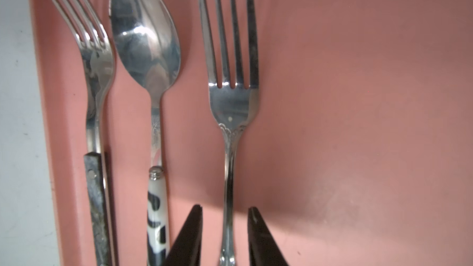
Which way, right or left in the image, would the spotty-handled spoon at pixel (145, 28) be shoved if the silver fork at pixel (231, 100) were pushed straight into it?
=> Left
Scanning the photo from top to bottom, do you reach the silver fork at pixel (231, 100) before the spotty-handled spoon at pixel (145, 28)?
=> No
Suppose the pink tray at pixel (360, 95) and a cup placed at the exact middle of the image trade positions. Which way does the pink tray at pixel (360, 95) travel, left or right?
=> Left
If this photo were printed on thin paper and held up to a light, would the spotty-handled spoon at pixel (145, 28) look to the right or left of the silver fork at pixel (231, 100) when seen from the back?
=> Right
Viewing this photo on a small screen that starts at the top and scrolls down, which of the spotty-handled spoon at pixel (145, 28) or the silver fork at pixel (231, 100) comes into view first?
=> The spotty-handled spoon
